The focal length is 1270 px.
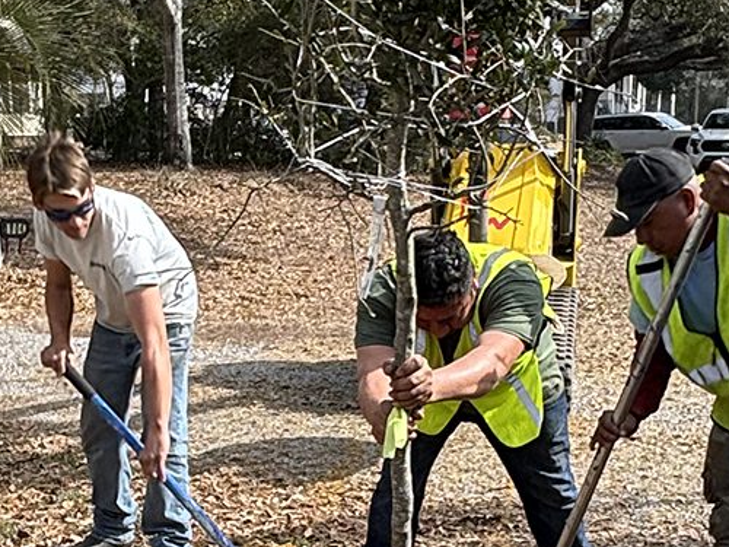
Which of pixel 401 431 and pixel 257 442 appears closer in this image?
pixel 401 431

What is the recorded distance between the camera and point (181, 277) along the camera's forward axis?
16.0ft

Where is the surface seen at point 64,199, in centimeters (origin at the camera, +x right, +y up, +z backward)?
(-106, 26, -447)

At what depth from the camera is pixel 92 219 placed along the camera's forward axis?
456 cm

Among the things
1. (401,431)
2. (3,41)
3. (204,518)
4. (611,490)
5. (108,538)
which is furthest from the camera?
(3,41)

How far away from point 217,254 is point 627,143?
65.0ft

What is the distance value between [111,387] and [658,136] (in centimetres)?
2826

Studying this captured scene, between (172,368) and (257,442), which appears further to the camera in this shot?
(257,442)

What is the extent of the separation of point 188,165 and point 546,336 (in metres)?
16.5

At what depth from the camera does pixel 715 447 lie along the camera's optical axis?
155 inches

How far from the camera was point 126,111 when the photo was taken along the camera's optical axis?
22034mm

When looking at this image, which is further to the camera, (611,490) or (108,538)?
(611,490)

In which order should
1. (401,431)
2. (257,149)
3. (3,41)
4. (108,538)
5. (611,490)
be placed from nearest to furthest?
(401,431) < (108,538) < (611,490) < (3,41) < (257,149)

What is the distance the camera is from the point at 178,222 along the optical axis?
15686mm

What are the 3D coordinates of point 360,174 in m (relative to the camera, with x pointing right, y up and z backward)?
(-0.01, 0.24, -3.04)

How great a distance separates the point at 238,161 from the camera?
21.9m

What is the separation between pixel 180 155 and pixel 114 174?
4.25ft

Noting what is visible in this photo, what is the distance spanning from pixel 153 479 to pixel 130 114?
59.0ft

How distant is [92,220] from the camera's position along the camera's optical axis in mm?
4563

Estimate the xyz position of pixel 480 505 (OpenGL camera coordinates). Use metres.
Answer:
(0.53, -1.07, -5.84)

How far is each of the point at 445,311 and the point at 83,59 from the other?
10.1 m

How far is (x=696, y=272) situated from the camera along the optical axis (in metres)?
3.71

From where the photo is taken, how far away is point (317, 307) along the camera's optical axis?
467 inches
